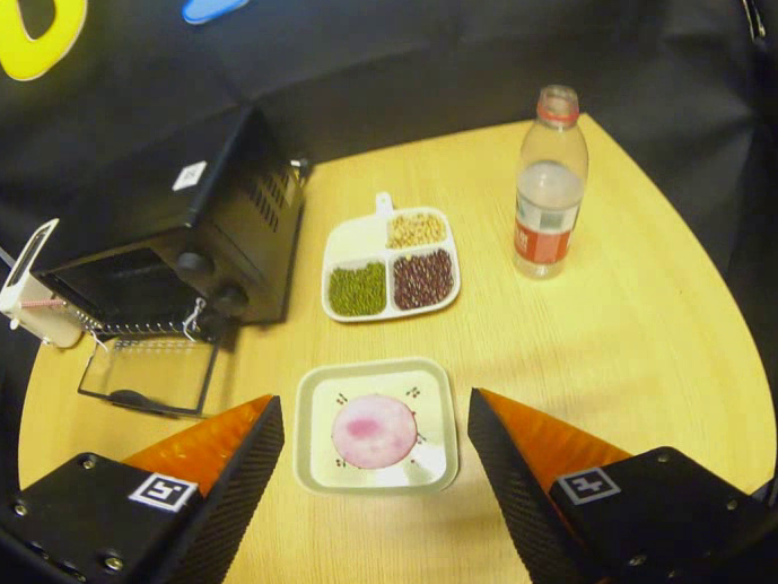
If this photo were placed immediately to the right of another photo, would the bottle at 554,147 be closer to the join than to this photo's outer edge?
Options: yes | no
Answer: no
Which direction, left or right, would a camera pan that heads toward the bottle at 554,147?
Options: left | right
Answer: right
